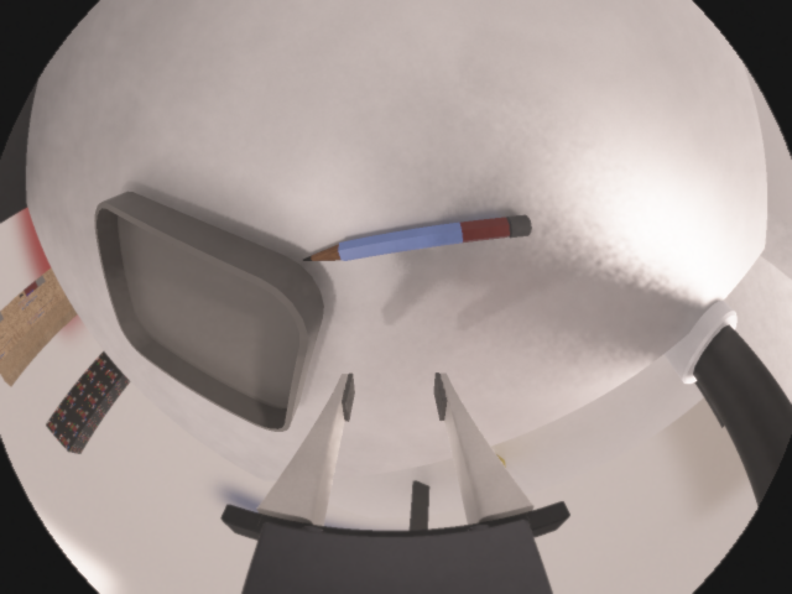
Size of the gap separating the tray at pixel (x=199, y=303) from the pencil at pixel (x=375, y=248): 6 millimeters
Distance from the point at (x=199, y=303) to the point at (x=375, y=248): 133 millimeters
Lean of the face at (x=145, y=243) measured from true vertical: 90 degrees
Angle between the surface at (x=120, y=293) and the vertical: 0 degrees
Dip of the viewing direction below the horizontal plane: 58 degrees
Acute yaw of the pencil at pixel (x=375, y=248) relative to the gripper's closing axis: 12 degrees
